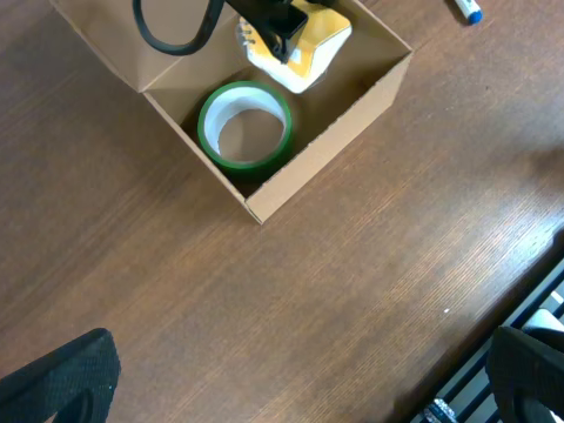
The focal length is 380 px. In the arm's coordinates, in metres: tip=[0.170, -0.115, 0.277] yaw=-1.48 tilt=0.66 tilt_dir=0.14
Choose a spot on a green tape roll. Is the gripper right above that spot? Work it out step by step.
Green tape roll: at (242, 95)
Spot straight below the gripper: (316, 303)
Gap right in the image ~ -0.076 m
Gap up in the image ~ 0.206 m
Image right, in the arm's axes = (cos(yaw), sin(yaw)) = (cos(-1.48), sin(-1.48)) = (0.091, -0.996)
Image up, in the arm's axes = (-sin(yaw), cos(yaw)) = (0.996, 0.091)
Move = gap right * image right + gap up * image up = -0.076 * (0.091, -0.996) + 0.206 * (0.996, 0.091) = (0.198, 0.094) m
Goal = tip + move = (0.170, -0.115) + (0.198, 0.094) = (0.368, -0.021) m
Length of the move = sqrt(0.198**2 + 0.094**2) = 0.219 m
Lined up (within 0.02 m)? 0.219 >= 0.02, so no
